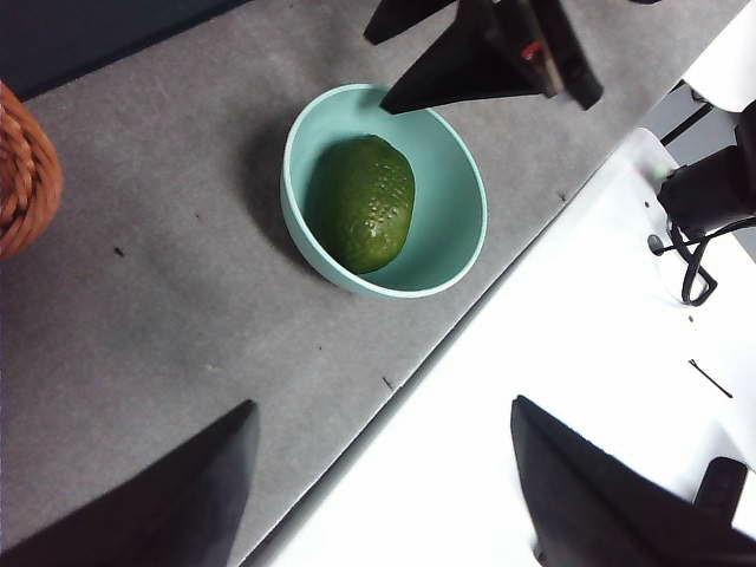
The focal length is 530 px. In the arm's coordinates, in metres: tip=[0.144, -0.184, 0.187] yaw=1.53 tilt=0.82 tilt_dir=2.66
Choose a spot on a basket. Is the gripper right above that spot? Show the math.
Basket: pixel (30, 165)
Going straight down, the gripper lands at: (246, 454)
Gap right in the picture ≈ -0.102 m
Gap up in the picture ≈ 0.095 m
Picture right, in the arm's axes = (cos(yaw), sin(yaw)) = (cos(1.53), sin(1.53)) = (0.041, 0.999)
Picture up, in the arm's axes = (-sin(yaw), cos(yaw)) = (-0.999, 0.041)
Move = gap right × picture right + gap up × picture up = -0.102 × (0.041, 0.999) + 0.095 × (-0.999, 0.041) = (-0.099, -0.098) m
New position = tip + move = (0.144, -0.184) + (-0.099, -0.098) = (0.045, -0.282) m
Distance to move = √((-0.099)² + (-0.098)²) = 0.139 m
Lined up (within 0.02 m)? 0.139 ≥ 0.02, so no
